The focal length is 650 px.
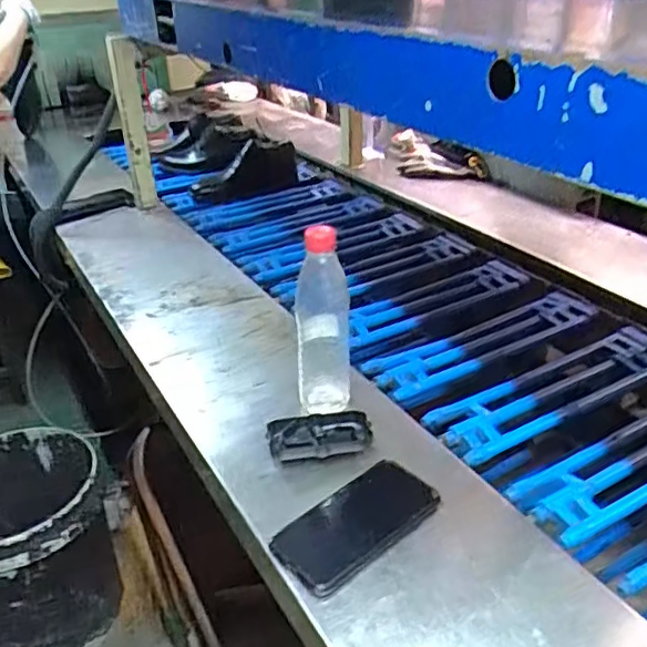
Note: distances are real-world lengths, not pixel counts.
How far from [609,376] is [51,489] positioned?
3.675 feet

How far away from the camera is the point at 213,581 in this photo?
137.2cm

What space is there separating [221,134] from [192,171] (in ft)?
0.43

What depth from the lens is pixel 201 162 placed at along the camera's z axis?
1.83 meters

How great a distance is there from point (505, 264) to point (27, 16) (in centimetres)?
143.1

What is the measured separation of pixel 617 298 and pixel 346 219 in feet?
2.03

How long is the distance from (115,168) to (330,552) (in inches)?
62.32

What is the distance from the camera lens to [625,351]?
94.9 centimetres

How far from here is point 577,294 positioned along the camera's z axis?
1107 millimetres

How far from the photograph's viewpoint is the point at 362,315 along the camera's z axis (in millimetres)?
1073

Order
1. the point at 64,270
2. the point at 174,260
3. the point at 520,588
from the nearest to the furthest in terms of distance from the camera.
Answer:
the point at 520,588 < the point at 174,260 < the point at 64,270

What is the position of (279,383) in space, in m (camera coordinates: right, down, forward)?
(-0.056, 0.077, 0.824)

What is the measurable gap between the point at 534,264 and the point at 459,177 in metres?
0.45

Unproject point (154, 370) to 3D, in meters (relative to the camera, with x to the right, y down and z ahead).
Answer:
(-0.229, 0.064, 0.878)

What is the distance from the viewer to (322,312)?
747 millimetres

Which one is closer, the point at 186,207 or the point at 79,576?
the point at 79,576

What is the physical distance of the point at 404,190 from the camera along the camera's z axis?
1596 mm

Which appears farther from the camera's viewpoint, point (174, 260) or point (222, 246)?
point (222, 246)

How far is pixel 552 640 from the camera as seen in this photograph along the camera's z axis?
20.45 inches

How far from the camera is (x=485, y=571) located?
0.58 metres

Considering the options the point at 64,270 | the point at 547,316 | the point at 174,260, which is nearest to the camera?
the point at 547,316

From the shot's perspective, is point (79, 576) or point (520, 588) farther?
point (79, 576)

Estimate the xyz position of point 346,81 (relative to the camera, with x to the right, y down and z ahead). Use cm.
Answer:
(2.4, -25.4, 68.1)
